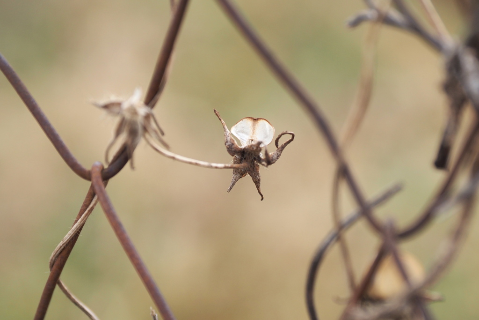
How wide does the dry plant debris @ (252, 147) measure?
1.6 cm
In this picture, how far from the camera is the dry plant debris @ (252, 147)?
14.2 cm
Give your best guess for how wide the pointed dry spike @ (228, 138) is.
0.2 cm
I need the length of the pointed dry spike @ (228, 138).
1.3 cm
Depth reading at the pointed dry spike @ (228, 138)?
14.4 cm
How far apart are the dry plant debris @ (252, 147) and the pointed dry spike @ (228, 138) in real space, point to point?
0.7 cm
